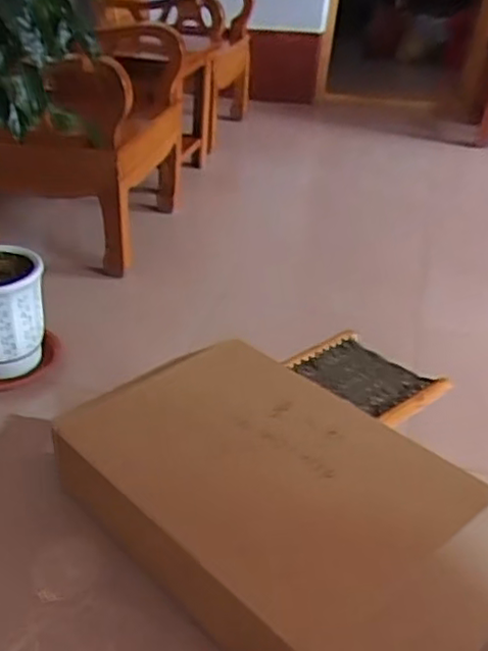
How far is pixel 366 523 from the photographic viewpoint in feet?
1.867

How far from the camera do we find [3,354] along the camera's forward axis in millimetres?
1741

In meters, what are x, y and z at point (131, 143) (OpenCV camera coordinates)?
(-0.417, -0.640, 2.482)

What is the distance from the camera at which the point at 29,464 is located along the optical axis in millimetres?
738

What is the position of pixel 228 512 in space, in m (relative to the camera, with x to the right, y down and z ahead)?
(-0.014, 0.169, 0.571)

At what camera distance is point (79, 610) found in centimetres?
56.3

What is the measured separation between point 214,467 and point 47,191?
6.072 ft

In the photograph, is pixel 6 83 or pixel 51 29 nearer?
pixel 6 83

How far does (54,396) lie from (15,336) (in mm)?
195

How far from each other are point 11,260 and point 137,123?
87.6 centimetres

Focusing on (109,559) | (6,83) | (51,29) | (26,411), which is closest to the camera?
(109,559)

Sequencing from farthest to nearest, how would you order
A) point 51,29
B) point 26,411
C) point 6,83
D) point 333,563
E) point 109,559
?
point 26,411 → point 51,29 → point 6,83 → point 109,559 → point 333,563

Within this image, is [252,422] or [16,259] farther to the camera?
[16,259]

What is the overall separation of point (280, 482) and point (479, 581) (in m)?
0.187

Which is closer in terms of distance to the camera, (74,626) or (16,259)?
(74,626)

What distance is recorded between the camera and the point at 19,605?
0.566 meters

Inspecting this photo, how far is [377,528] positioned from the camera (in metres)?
0.568

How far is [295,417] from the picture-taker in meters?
0.684

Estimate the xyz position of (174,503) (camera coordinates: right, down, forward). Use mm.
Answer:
(-63, 163, 576)

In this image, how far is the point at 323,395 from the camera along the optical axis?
71.3cm

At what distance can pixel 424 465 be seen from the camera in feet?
2.088

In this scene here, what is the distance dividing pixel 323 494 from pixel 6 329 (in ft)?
4.371

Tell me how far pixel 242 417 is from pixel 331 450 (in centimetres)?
9.6
